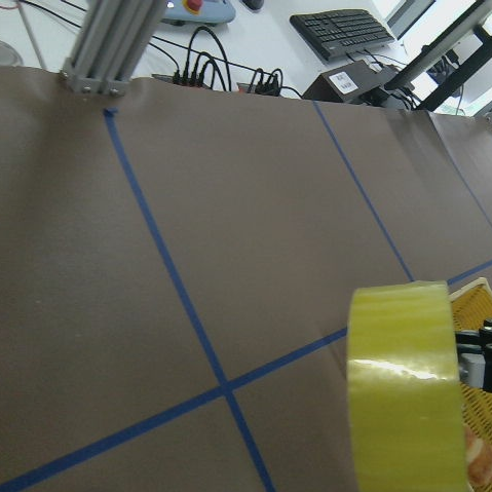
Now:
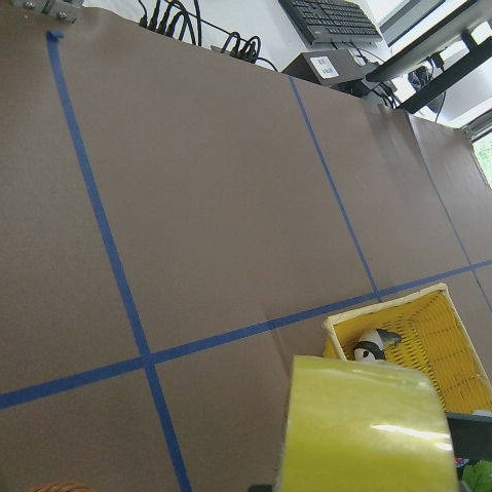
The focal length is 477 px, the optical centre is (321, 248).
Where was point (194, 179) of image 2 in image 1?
[242, 217]
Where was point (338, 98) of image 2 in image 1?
[361, 112]
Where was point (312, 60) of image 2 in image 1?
[331, 78]
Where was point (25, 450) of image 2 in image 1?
[142, 477]
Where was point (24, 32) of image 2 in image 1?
[83, 113]
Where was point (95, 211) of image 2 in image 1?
[164, 262]
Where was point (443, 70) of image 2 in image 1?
[458, 64]
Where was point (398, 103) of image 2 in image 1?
[417, 101]
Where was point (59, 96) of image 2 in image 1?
[120, 164]
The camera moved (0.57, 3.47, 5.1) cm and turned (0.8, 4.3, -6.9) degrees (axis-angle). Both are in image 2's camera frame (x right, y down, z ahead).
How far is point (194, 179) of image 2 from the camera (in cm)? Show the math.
In image 1: (242, 217)
Lens distortion: small
With the camera's turn undone = (242, 217) rotated by (-0.8, -4.3, 6.9) degrees = (209, 212)
Disparity in y = 212 - 179 = 33 px
Pixels from centre = 212 - 248 = -36 px
Depth = (focal length × move down - pixels from centre × move ahead) / disparity = (477 × 3.47 - (-36) × 5.1) / 33 = (1655.19 - (-183.6)) / 33 = 1838.79 / 33 = 55.7 cm
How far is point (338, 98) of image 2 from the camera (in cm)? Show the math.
In image 1: (361, 112)
Lens distortion: small
With the camera's turn undone = (361, 112) rotated by (-0.8, -4.3, 6.9) degrees = (341, 123)
Disparity in y = 123 - 98 = 25 px
Pixels from centre = 123 - 248 = -125 px
Depth = (focal length × move down - pixels from centre × move ahead) / disparity = (477 × 3.47 - (-125) × 5.1) / 25 = (1655.19 - (-637.5)) / 25 = 2292.69 / 25 = 91.7 cm
